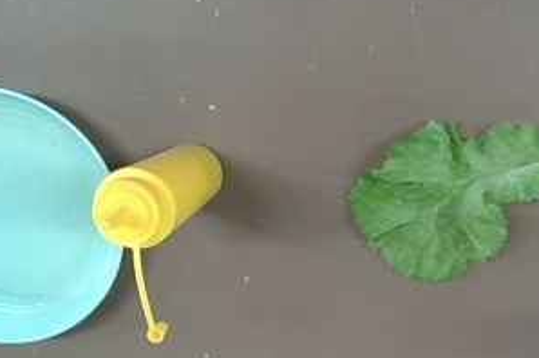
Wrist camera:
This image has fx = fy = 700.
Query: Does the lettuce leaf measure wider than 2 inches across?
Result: yep
